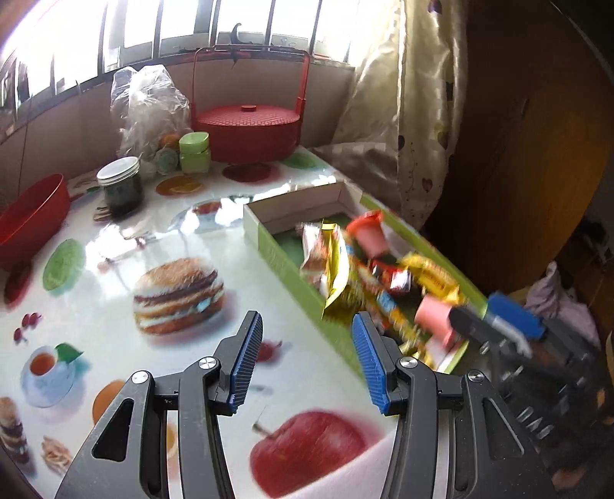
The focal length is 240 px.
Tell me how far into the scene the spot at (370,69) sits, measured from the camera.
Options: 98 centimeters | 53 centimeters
53 centimeters
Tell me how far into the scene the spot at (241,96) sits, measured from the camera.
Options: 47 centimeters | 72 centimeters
47 centimeters
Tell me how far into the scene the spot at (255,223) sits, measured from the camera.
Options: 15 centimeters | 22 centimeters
22 centimeters
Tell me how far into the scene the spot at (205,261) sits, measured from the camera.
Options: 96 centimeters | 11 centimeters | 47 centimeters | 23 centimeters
23 centimeters
